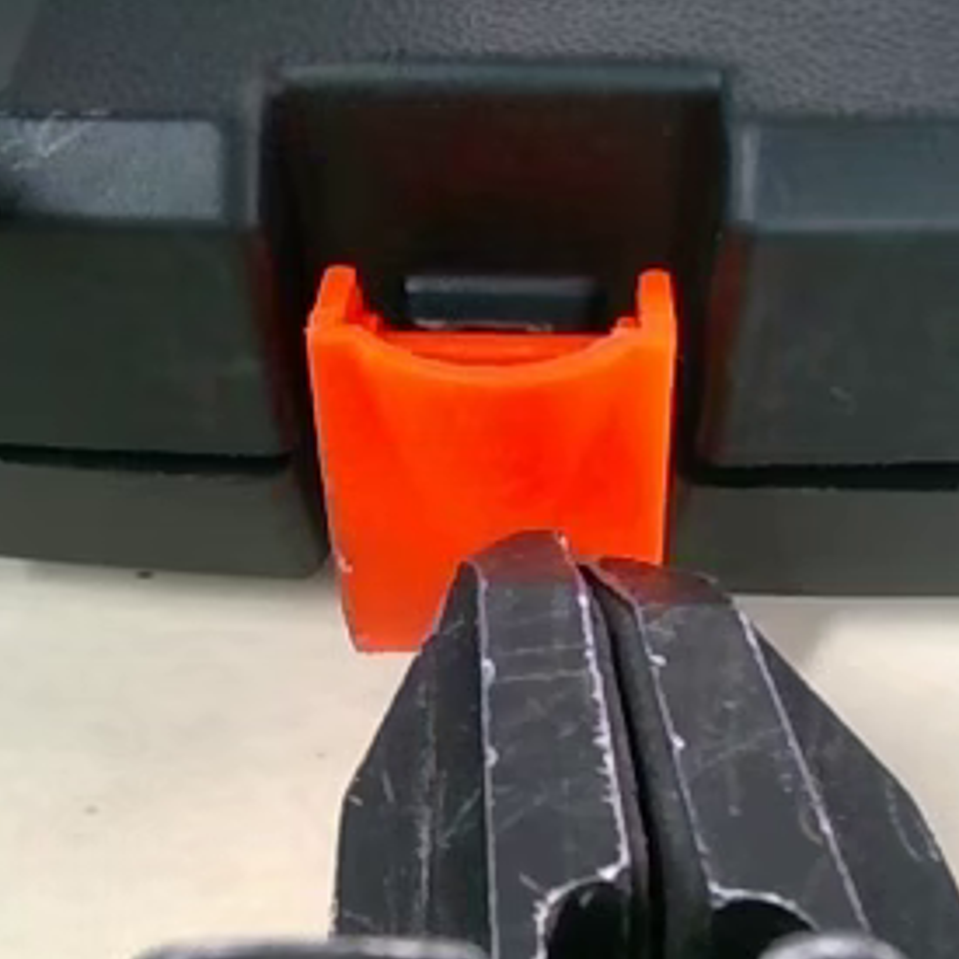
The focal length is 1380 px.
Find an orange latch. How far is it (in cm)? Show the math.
Pixel: (462, 441)
Edges: (322, 456), (667, 456)
Span in pixels = 667 - 322 = 345 px
True span ~ 2.7 cm
Depth = focal length * true span / span in pixels = 1380 * 2.7 / 345 = 10.8 cm
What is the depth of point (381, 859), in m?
0.066
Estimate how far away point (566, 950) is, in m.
0.062
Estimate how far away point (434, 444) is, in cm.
10.3
